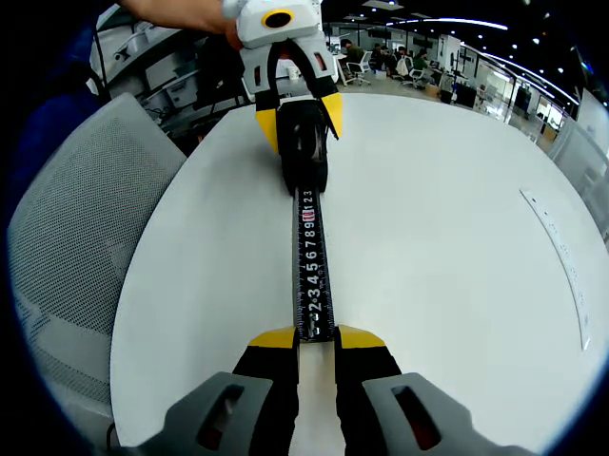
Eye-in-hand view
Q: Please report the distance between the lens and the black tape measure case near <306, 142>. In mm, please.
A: 168 mm
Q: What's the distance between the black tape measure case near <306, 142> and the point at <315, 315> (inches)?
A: 5.5 in
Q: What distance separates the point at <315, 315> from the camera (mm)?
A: 115 mm
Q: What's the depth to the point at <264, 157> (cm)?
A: 26.5 cm
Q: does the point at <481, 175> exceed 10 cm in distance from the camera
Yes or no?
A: yes
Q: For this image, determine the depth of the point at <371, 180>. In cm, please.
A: 21.5 cm
